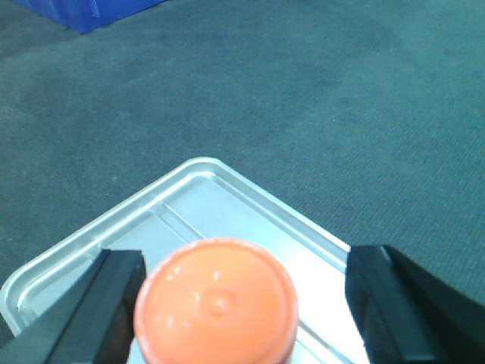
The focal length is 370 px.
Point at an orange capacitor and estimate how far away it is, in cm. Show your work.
Position in the image: (216, 303)
Edge pixels: (137, 300), (296, 300)
Size in the image = 296 - 137 = 159 px
Physical size ~ 3.9 cm
Distance from the camera = focal length * physical size / size in the image = 370 * 3.9 / 159 = 9.1 cm
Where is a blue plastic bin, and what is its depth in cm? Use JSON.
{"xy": [83, 15], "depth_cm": 40.7}
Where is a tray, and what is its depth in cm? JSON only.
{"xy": [202, 200], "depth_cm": 23.9}
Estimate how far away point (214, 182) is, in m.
0.25
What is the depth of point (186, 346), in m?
0.08
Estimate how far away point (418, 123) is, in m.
0.29
